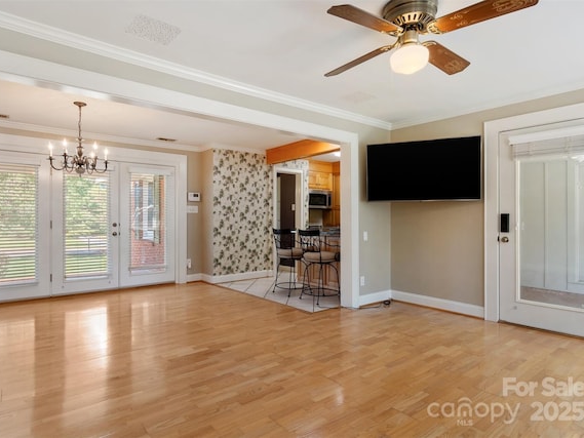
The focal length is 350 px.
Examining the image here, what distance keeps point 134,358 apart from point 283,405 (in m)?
1.49

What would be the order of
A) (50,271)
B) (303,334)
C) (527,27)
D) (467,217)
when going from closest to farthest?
(527,27), (303,334), (467,217), (50,271)

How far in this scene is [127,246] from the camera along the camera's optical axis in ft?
19.4

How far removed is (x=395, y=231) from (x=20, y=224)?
5452 mm

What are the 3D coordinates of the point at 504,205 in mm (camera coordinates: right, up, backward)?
(2423, 153, -4085)

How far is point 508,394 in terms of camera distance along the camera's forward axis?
2.47 metres

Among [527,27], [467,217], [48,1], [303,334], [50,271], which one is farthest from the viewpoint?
[50,271]

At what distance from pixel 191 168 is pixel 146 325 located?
11.5 feet

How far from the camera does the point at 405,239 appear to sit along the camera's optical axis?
16.5 ft

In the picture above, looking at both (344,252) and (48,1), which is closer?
(48,1)

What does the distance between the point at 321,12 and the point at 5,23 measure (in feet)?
6.89

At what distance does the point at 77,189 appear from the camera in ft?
17.8

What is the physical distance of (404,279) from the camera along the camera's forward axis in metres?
5.05

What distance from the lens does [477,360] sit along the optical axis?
3.03 metres

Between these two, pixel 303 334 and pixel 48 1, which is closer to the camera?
pixel 48 1

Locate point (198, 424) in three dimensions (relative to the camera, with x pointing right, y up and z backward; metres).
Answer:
(-0.56, -1.22, -2.06)

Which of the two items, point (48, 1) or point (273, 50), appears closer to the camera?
point (48, 1)

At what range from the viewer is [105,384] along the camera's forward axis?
99.5 inches

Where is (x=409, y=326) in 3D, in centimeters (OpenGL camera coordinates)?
(130, -120, -395)

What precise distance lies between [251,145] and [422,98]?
338 centimetres

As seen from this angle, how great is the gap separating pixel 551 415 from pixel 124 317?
4186 millimetres

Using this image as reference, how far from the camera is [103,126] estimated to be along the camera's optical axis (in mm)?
5070

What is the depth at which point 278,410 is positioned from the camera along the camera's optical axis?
2221 mm
